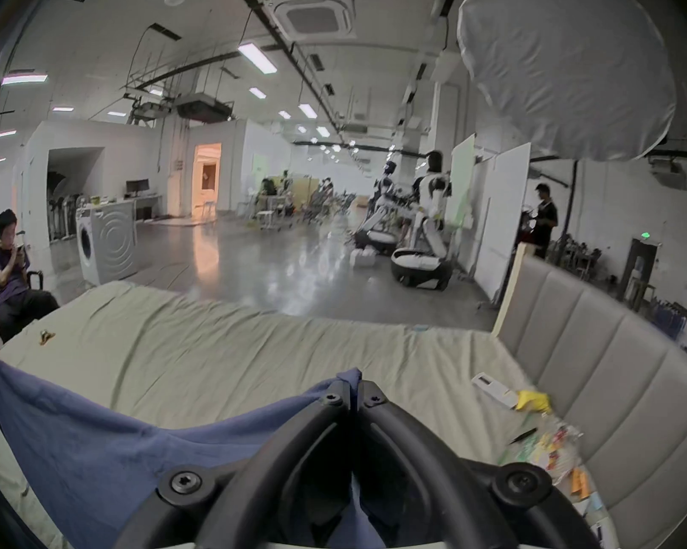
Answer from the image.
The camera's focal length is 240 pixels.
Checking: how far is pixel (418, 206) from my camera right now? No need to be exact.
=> Around 236 centimeters
